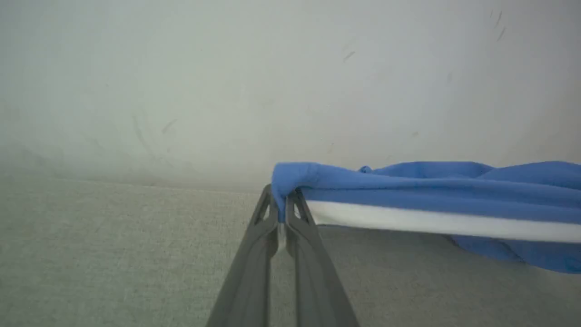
Estimate depth: the plain pale scuffed wall @ <272, 81>.
Answer:
Approximately 0.267 m
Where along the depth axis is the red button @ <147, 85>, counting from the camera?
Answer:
Not in the image
